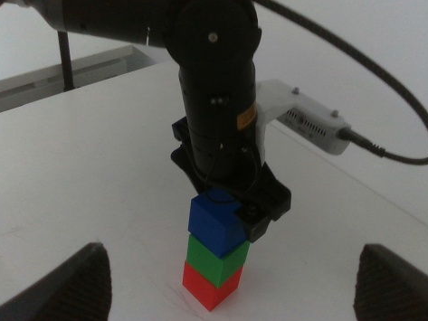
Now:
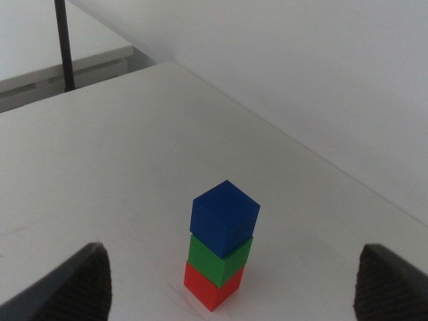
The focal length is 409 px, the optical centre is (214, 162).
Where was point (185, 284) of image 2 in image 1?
[183, 284]
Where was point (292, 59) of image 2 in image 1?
[292, 58]
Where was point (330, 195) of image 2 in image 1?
[330, 195]
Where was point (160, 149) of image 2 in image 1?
[159, 149]
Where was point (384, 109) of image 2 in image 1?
[383, 109]
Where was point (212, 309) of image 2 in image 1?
[210, 309]
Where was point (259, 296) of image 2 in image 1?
[258, 296]
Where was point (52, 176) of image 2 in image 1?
[51, 176]
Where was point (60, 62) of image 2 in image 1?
[59, 62]
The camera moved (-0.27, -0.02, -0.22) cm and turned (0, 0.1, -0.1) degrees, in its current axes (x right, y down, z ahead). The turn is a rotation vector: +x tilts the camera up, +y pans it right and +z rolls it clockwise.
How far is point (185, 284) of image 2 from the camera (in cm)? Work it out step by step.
Same point in image 1: (183, 284)
Lens distortion: small
Without the rotation = (183, 284) rotated by (0, -0.1, 0.1) degrees = (182, 284)
Disparity in x = 182 - 185 = -3 px, too small to triangulate
Depth: about 51.3 cm
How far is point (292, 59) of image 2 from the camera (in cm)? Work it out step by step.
Same point in image 1: (292, 58)
Lens distortion: small
Without the rotation = (292, 58) rotated by (0, -0.1, 0.1) degrees = (291, 58)
Disparity in x = 291 - 292 = -1 px, too small to triangulate
Depth: about 69.8 cm
